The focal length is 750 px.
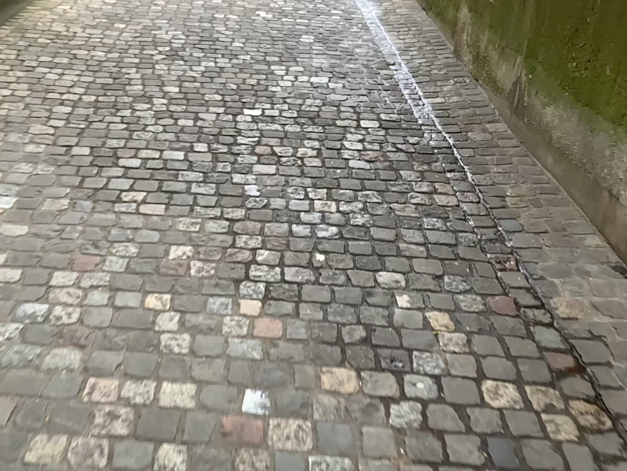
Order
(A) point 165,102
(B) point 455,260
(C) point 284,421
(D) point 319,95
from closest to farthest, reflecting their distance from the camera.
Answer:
1. (C) point 284,421
2. (B) point 455,260
3. (A) point 165,102
4. (D) point 319,95

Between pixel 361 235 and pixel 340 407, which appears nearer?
pixel 340 407

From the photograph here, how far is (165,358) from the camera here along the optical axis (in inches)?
80.6

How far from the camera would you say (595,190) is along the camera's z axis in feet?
9.51

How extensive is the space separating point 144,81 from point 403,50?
1815mm

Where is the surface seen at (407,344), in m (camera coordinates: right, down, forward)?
(0.27, 0.31, 2.22)

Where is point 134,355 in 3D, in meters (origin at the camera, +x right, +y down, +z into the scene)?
(-0.49, 0.33, 2.04)

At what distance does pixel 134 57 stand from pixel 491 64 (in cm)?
211

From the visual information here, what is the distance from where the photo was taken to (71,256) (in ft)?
8.07

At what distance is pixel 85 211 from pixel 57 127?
863 millimetres

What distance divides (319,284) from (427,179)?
1011mm

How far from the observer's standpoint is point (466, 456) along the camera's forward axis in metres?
1.85

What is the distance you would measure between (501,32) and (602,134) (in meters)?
1.32

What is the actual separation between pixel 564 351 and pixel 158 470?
123 cm

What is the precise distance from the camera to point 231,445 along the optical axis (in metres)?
1.80

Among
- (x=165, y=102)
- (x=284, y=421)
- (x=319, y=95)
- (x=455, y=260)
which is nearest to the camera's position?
(x=284, y=421)

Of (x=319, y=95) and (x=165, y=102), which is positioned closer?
(x=165, y=102)

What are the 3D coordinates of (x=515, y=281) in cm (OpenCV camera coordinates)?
(68, 15, 258)

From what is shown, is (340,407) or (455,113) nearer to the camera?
(340,407)

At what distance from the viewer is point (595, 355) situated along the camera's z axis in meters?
2.25

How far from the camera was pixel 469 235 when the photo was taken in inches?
112

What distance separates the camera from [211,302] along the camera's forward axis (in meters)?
2.30

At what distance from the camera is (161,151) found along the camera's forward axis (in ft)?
10.8
